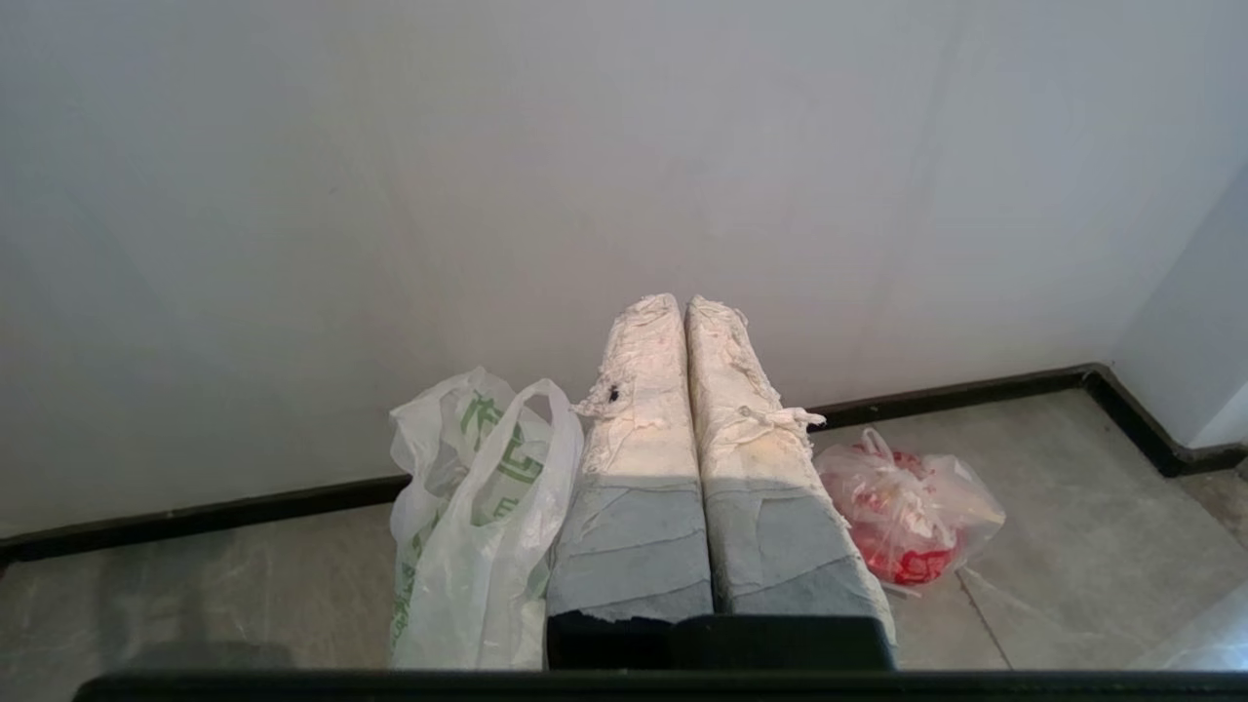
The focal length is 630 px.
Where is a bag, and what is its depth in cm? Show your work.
Location: (924, 515)
Edges: (880, 436), (950, 569)
Span in pixels = sqrt((950 - 880)^2 + (569 - 436)^2) = 150 px
Actual span: about 16.8 cm
Depth = focal length * actual span / span in pixels = 630 * 16.8 / 150 = 70.6 cm
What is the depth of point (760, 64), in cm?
56.1
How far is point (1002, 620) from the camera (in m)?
0.73
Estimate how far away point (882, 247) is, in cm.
73.0
